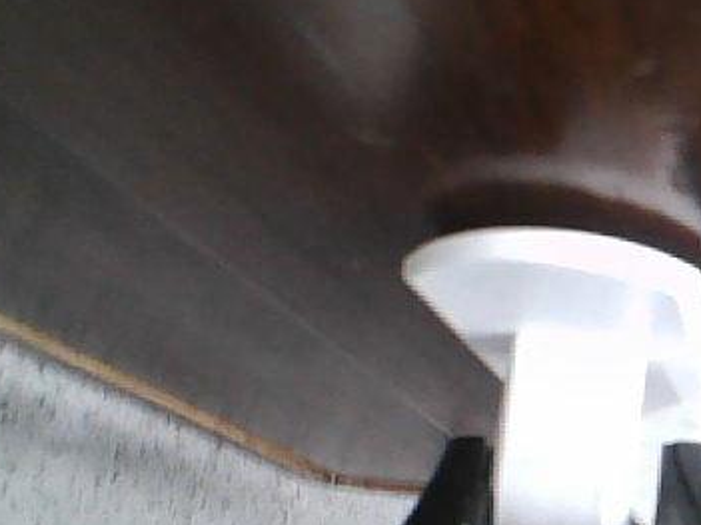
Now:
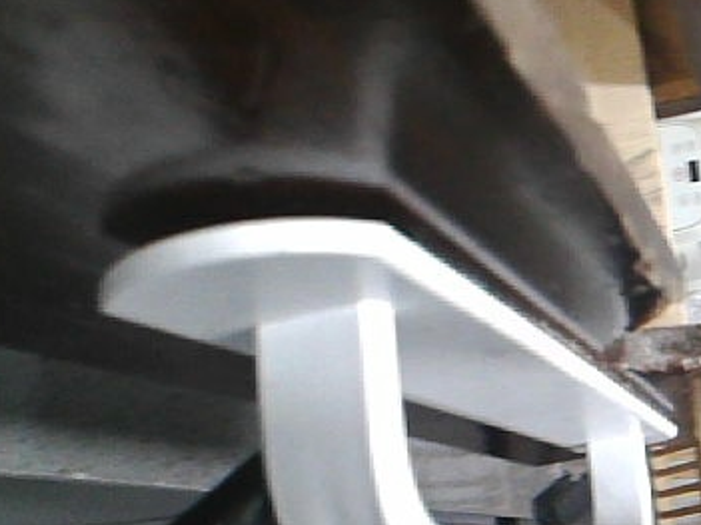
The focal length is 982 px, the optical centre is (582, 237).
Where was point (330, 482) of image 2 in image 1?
moved
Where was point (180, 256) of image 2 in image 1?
moved
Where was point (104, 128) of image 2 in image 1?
moved
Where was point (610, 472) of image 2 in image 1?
moved
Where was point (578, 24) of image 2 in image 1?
out of view
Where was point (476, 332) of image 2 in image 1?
moved
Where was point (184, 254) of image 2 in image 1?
moved
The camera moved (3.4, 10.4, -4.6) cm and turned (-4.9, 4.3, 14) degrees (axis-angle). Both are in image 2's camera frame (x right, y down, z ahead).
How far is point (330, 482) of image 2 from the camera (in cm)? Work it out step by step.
Match in image 1: it moved, so can't triangulate
Depth by eye ~ 8.4 cm
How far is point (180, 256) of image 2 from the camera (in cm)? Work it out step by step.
Match in image 1: it moved, so can't triangulate
Depth by eye ~ 7.8 cm
